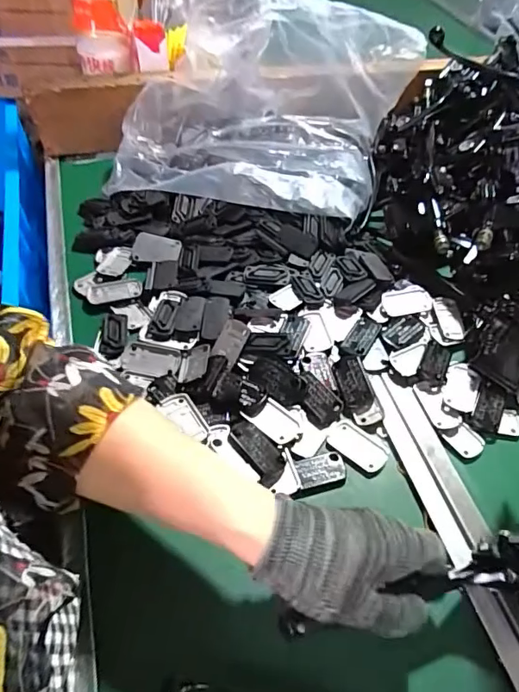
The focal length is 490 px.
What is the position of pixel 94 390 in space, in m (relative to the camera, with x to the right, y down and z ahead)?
(-0.100, 0.029, 0.317)

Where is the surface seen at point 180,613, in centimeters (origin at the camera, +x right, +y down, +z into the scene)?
(-5.1, 18.1, 33.4)

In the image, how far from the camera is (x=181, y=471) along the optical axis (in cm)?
29.1

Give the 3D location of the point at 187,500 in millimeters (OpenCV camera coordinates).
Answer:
(-39, 88, 284)

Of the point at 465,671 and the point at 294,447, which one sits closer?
the point at 465,671

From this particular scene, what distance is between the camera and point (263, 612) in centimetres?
33.4

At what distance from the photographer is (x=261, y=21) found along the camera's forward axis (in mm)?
522

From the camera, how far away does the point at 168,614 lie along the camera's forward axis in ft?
1.09

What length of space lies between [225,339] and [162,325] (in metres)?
0.06

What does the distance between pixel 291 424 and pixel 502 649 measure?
0.22 m

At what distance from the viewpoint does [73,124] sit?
693 mm

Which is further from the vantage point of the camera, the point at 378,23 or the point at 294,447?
the point at 378,23

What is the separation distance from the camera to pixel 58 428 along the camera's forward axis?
0.31 metres

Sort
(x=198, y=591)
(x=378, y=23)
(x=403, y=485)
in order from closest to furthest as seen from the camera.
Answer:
(x=198, y=591)
(x=403, y=485)
(x=378, y=23)

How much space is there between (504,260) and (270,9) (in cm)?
34.9

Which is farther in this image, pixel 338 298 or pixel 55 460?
pixel 338 298

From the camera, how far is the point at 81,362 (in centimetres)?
32.8

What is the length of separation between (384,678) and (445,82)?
0.72 meters

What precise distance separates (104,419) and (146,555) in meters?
0.12

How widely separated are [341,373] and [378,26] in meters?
0.44

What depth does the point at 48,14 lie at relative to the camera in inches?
29.23

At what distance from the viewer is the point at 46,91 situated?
663 millimetres

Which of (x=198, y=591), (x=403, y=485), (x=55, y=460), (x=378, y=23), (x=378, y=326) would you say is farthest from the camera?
(x=378, y=23)
